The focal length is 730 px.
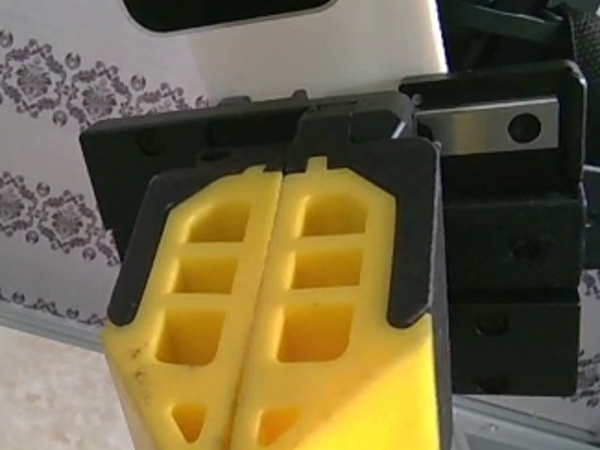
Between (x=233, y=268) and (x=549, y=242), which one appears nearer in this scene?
(x=233, y=268)

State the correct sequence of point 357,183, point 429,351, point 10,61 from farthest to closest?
point 10,61 > point 357,183 > point 429,351

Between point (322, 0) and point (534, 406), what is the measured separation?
815 mm

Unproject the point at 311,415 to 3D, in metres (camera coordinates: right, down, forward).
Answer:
(0.001, 0.025, 0.093)

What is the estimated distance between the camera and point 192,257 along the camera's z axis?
11.7 centimetres

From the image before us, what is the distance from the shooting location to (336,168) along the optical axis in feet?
0.41

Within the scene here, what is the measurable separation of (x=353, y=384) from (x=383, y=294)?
0.01 metres

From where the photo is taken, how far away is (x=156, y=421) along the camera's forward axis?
9.7 cm

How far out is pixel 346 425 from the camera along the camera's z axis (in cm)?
9.4

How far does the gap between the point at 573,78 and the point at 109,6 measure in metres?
0.53

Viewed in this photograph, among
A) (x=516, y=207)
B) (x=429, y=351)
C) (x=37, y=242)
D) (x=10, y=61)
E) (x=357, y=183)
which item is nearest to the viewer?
(x=429, y=351)

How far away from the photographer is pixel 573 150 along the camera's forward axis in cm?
15.0

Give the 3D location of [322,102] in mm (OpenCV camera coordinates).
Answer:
(4, -24, 150)

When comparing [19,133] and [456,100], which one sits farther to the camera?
[19,133]

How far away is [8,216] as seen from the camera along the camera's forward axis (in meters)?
0.70

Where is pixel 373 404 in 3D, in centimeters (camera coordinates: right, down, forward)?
(1.0, 2.4, 9.5)

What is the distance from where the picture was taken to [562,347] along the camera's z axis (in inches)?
6.10

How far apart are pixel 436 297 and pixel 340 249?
16 mm

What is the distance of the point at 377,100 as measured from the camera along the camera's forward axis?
0.469ft

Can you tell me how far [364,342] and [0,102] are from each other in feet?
2.04

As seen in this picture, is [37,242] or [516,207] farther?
[37,242]

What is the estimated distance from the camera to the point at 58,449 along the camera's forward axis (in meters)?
0.55

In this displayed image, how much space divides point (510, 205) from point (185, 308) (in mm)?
73
